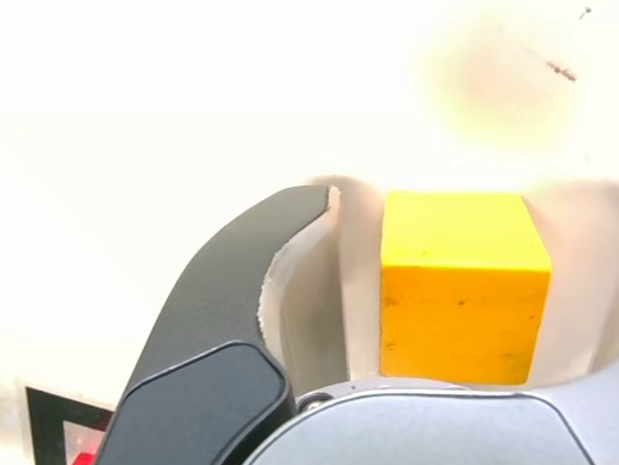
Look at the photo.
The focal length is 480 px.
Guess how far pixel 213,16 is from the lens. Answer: Approximately 0.132 m.
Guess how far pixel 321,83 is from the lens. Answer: Approximately 0.135 m.
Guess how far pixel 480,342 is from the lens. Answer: Approximately 0.111 m.
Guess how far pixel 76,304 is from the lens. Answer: Approximately 0.199 m.
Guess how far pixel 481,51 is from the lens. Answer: Approximately 0.123 m.
